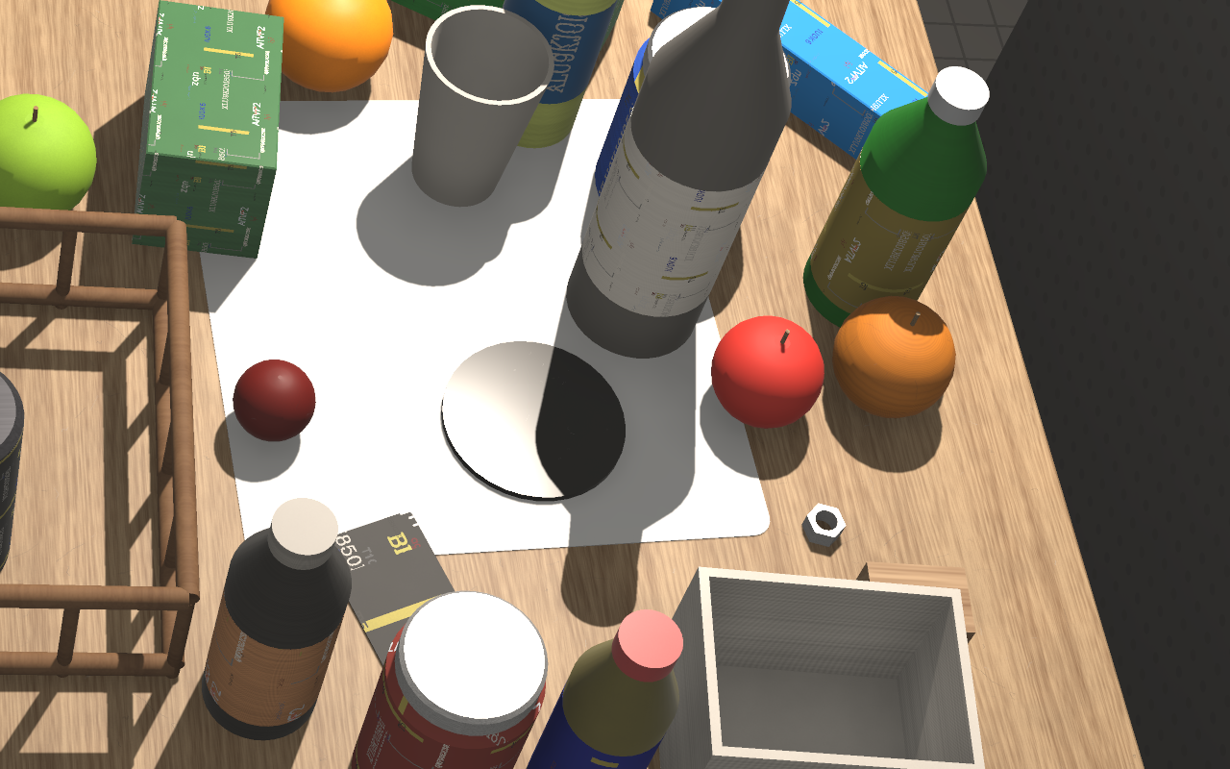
1. nearer the camera? the coaster at pixel column 533, row 421 or the jar at pixel column 455, row 688
The jar
2. What's the distance from my viewpoint to the bottle at pixel column 277, row 624?
1.22 m
3. distance camera the bin at pixel column 821, row 676
1.40 m
4. which one closer to camera, pixel column 1133, row 568 or pixel column 525, row 136?
Pixel column 525, row 136
5. Let me check the distance from the coaster at pixel column 533, row 421 to the jar at pixel column 455, row 688.
0.27 m
